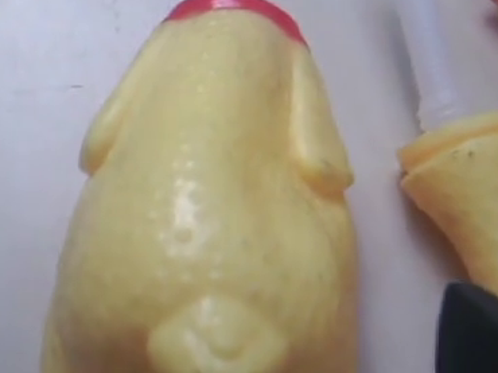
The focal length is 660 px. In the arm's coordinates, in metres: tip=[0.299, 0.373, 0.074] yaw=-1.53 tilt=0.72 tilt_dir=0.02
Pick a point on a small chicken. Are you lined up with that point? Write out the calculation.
Small chicken: pixel (201, 329)
Spot straight below the gripper: (209, 346)
Gap right in the image ≈ -0.002 m
Gap up in the image ≈ 0.003 m
Image right, in the arm's axes = (cos(yaw), sin(yaw)) = (cos(-1.53), sin(-1.53)) = (0.041, -0.999)
Image up, in the arm's axes = (-sin(yaw), cos(yaw)) = (0.999, 0.041)
Move = gap right × image right + gap up × image up = -0.002 × (0.041, -0.999) + 0.003 × (0.999, 0.041) = (0.003, 0.002) m
New position = tip + move = (0.299, 0.373) + (0.003, 0.002) = (0.302, 0.375) m
Length of the move = √(0.003² + 0.002²) = 0.004 m
Lined up (within 0.02 m)? 0.004 < 0.02, so yes
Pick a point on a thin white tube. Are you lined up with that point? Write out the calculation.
Thin white tube: pixel (440, 107)
Spot straight below the gripper: (209, 346)
Gap right in the image ≈ 0.077 m
Gap up in the image ≈ 0.082 m
Image right, in the arm's axes = (cos(yaw), sin(yaw)) = (cos(-1.53), sin(-1.53)) = (0.041, -0.999)
Image up, in the arm's axes = (-sin(yaw), cos(yaw)) = (0.999, 0.041)
Move = gap right × image right + gap up × image up = 0.077 × (0.041, -0.999) + 0.082 × (0.999, 0.041) = (0.085, -0.074) m
New position = tip + move = (0.299, 0.373) + (0.085, -0.074) = (0.384, 0.299) m
Length of the move = √(0.085² + (-0.074)²) = 0.113 m
Lined up (within 0.02 m)? 0.113 ≥ 0.02, so no
